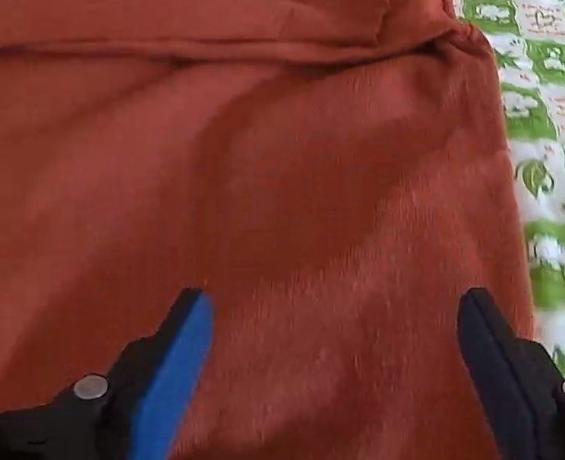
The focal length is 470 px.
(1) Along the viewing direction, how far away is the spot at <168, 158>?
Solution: 9.8 in
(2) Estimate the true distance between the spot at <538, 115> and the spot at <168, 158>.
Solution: 8.4 in
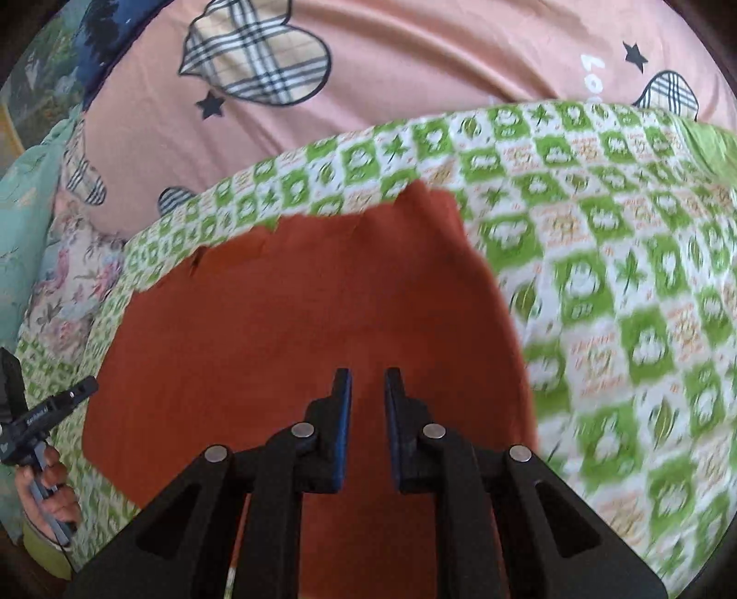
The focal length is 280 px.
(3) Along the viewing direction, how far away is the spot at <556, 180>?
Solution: 7.1 in
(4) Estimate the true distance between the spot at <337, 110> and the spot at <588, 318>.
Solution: 12.4 in
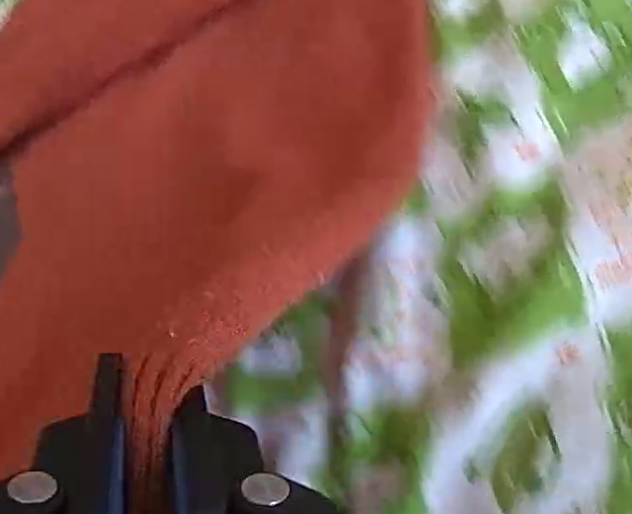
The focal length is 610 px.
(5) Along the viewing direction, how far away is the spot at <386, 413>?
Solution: 6.3 in
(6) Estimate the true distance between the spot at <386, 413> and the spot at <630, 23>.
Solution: 5.2 in
